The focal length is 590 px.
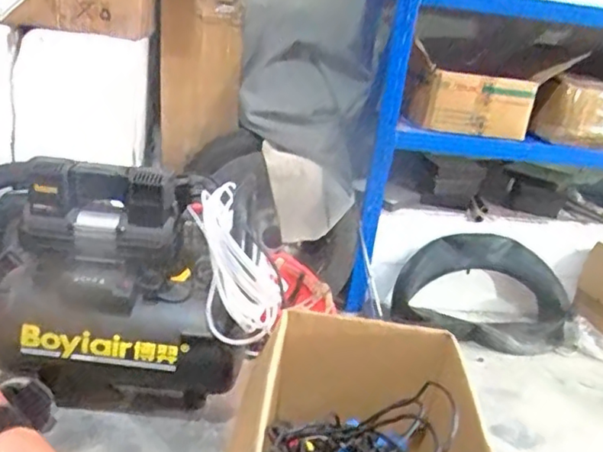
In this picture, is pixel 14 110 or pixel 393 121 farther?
pixel 393 121

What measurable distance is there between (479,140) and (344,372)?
83.8 centimetres

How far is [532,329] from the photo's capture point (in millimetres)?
1542

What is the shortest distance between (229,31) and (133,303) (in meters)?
0.799

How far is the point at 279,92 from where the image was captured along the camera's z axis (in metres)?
1.612

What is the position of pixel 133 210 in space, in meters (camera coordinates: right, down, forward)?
(-0.299, -0.028, 1.054)

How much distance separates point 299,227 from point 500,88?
2.044 ft

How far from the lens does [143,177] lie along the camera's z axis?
103.8 cm

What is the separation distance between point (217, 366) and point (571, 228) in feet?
3.897

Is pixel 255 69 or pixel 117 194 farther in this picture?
pixel 255 69

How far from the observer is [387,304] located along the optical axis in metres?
1.675

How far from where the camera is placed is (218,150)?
1547 millimetres

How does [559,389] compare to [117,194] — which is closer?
[117,194]

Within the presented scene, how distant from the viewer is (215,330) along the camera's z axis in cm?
108.2

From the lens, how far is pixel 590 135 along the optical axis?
1.636 m

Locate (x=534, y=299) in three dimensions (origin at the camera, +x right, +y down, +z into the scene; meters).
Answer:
(0.653, 0.206, 1.652)

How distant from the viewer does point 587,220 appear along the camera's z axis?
1.771 metres

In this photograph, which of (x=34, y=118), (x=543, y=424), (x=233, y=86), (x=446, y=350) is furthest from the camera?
(x=233, y=86)

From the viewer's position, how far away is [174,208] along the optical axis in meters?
1.082

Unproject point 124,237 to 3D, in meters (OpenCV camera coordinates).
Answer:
(-0.321, 0.021, 1.071)

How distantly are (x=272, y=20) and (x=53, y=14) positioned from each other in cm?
57.4

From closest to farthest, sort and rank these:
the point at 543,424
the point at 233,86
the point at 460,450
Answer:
the point at 460,450 → the point at 543,424 → the point at 233,86

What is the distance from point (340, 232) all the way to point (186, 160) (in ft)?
1.480
